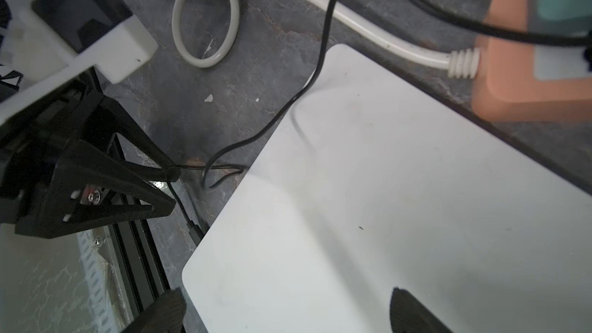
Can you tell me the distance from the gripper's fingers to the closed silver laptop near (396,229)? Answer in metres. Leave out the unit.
0.067
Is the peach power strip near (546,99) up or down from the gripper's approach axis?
up
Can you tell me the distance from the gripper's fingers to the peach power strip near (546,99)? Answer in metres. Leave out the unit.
0.123
